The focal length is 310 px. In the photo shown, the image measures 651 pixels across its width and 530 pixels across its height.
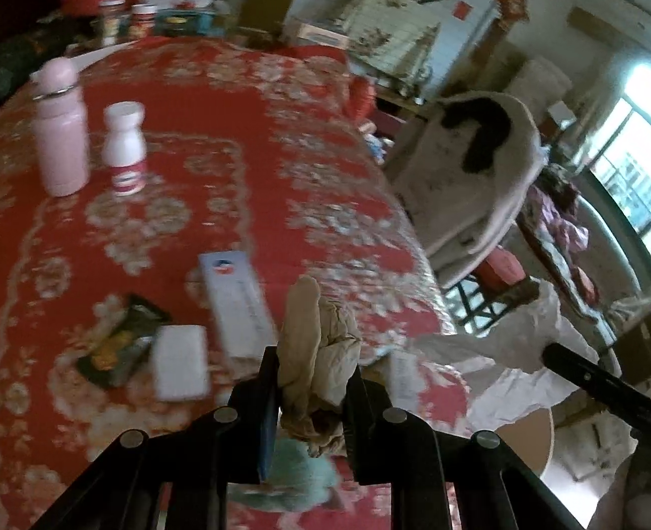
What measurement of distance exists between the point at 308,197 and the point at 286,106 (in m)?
0.32

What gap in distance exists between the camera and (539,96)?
2374 millimetres

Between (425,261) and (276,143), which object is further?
(276,143)

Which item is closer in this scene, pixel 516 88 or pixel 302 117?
pixel 302 117

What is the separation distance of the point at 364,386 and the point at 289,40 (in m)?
0.89

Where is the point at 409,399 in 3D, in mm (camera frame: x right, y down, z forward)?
(74, 114, 243)

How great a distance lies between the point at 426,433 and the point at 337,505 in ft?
0.59

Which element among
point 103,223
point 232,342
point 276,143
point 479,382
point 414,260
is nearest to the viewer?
point 479,382

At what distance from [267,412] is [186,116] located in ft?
1.77

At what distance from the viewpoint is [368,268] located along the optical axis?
398 mm

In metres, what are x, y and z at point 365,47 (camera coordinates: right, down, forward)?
(0.386, -1.944, 2.255)

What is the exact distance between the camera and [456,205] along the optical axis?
0.84m

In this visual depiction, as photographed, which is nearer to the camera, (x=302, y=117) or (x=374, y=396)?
(x=374, y=396)

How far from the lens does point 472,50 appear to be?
2.43 metres

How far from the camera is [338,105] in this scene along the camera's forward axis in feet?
2.31

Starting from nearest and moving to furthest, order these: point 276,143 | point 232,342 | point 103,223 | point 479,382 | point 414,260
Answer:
1. point 479,382
2. point 232,342
3. point 103,223
4. point 414,260
5. point 276,143

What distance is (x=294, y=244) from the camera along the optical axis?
0.37 metres

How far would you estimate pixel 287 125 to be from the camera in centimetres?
56.1

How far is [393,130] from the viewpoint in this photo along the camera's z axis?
1.61 meters

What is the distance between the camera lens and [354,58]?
7.836 feet

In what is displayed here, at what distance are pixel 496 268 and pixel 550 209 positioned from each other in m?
1.36

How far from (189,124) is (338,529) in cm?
58.4

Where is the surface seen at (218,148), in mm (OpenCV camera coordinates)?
(-163, -182, 435)
